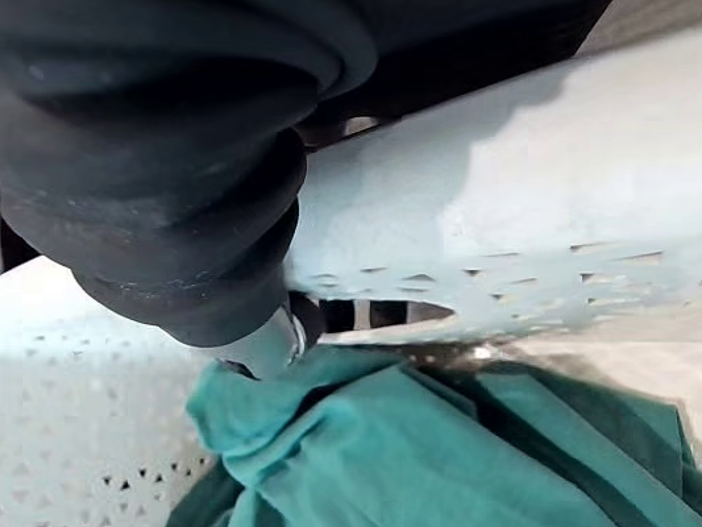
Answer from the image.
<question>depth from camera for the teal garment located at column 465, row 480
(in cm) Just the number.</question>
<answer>13.9</answer>
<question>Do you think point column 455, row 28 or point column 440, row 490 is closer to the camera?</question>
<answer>point column 455, row 28</answer>
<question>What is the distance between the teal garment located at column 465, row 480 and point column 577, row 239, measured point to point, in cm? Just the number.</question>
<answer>10.2</answer>
